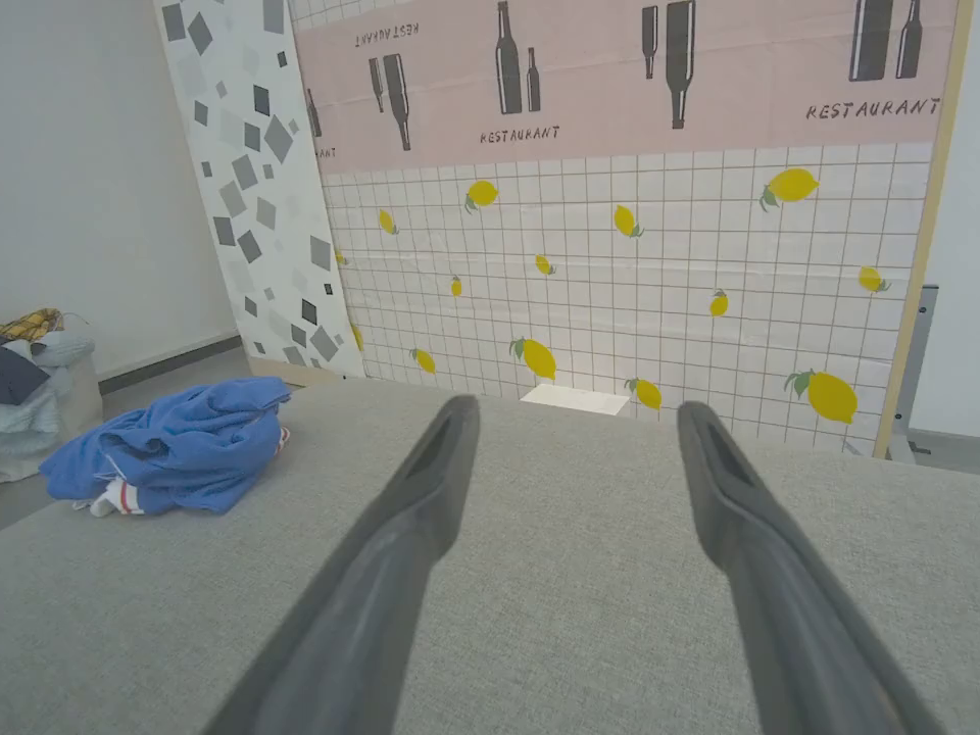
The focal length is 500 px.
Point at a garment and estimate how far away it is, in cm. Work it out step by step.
Position in the image: (174, 445)
Endpoints: (45, 480), (288, 434)
Apparent size = √((288 - 45)² + (480 - 434)²) = 247 px
Physical size ≈ 20.5 cm
Depth = focal length · physical size / apparent size = 500 · 20.5 / 247 = 41.5 cm
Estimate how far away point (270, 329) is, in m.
1.518
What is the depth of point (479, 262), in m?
1.099
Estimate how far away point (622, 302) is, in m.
0.985
